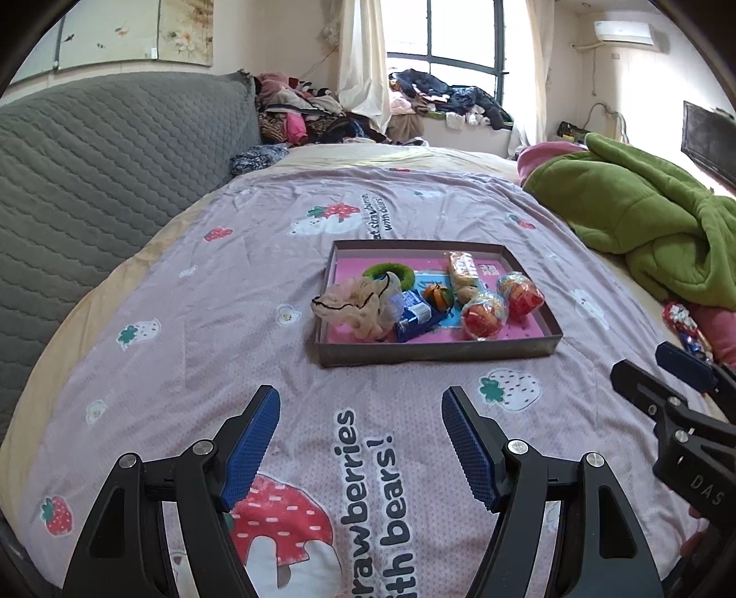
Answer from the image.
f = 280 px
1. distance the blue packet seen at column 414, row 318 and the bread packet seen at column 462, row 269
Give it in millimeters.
132 mm
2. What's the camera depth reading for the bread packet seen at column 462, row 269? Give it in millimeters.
392 mm
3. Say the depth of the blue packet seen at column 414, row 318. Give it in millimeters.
322 mm
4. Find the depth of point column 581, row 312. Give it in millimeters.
354 mm
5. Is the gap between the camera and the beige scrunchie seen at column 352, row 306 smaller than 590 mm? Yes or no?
yes
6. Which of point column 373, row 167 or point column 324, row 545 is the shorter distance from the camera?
point column 324, row 545
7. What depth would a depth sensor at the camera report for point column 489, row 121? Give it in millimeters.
2121 mm
